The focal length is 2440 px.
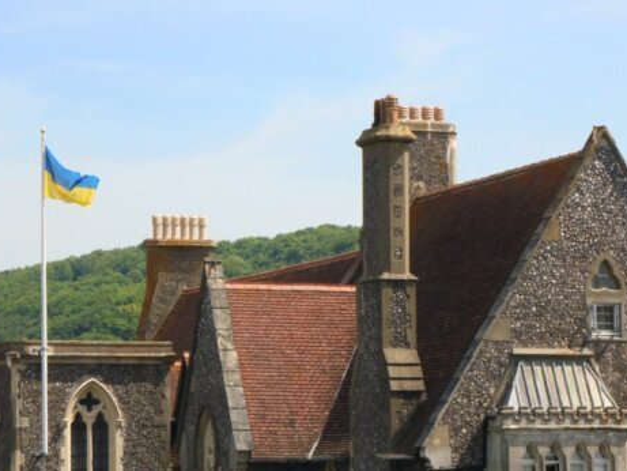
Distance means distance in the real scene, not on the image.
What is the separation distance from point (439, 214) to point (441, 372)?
6.09 meters

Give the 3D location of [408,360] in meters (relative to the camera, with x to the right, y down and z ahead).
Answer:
(1.89, 2.47, 48.53)

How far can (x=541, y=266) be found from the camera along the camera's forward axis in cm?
4872

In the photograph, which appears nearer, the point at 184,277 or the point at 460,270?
the point at 460,270

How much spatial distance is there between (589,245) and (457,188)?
17.3 feet

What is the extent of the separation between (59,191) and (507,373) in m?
11.8

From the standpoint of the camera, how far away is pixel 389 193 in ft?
160

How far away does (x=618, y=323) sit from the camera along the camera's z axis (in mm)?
49550

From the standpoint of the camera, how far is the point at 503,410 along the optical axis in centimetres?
4733

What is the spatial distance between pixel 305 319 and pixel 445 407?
5.96m

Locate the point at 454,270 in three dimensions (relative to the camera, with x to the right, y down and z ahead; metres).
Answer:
(2.94, 0.72, 50.76)

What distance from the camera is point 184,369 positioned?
5572 centimetres

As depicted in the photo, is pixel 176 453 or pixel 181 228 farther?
pixel 181 228

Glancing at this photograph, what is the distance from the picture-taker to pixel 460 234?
51.8m

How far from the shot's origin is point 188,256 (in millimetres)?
67025

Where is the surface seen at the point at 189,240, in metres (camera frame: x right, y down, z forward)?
(-3.41, 0.13, 67.15)

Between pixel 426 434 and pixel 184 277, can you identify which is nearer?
pixel 426 434

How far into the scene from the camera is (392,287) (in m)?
48.6

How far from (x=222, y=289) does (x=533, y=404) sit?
25.5 ft

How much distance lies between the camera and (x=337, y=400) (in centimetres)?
5145

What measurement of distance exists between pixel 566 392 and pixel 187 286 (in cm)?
2040
